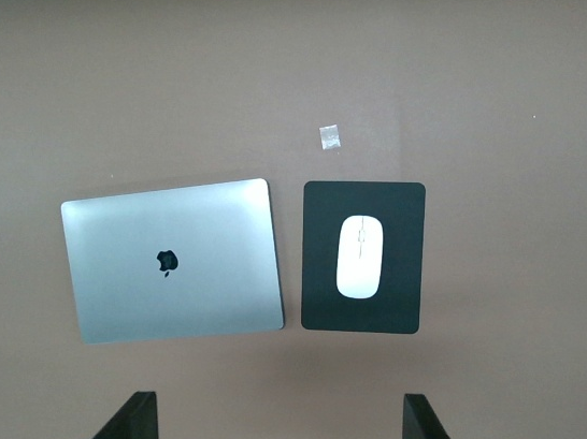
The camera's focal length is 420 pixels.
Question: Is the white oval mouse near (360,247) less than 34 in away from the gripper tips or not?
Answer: yes

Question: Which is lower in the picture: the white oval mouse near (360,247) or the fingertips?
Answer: the fingertips

